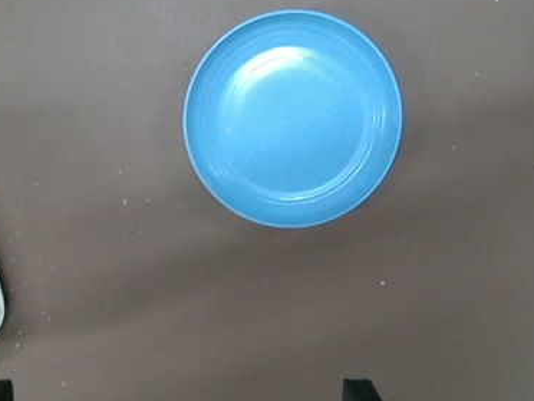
> Quick check: width of the blue plate?
~0.199 metres
> The blue plate is how far from the camera?
~0.525 metres
